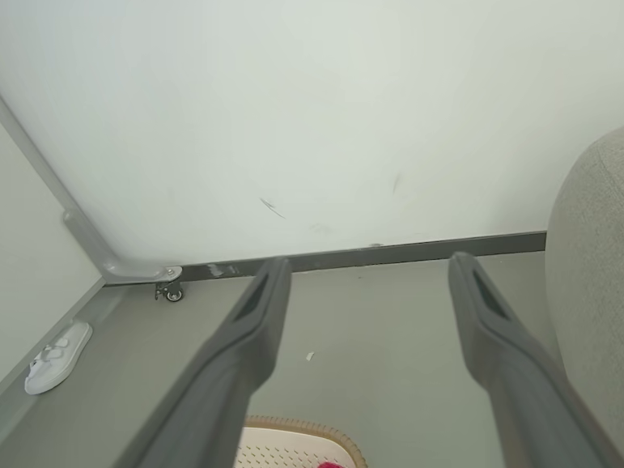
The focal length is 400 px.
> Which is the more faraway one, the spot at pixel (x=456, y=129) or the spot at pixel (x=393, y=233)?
the spot at pixel (x=393, y=233)
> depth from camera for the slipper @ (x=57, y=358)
roughly 83.3 centimetres
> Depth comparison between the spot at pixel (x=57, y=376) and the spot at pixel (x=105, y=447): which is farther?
the spot at pixel (x=57, y=376)
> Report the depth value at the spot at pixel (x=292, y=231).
roughly 82.7 centimetres
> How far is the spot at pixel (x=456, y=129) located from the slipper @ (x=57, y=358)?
roughly 87.4 centimetres
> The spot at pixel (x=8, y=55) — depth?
roughly 73.2 centimetres
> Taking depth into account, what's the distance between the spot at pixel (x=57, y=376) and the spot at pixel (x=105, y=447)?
roughly 23.9 centimetres
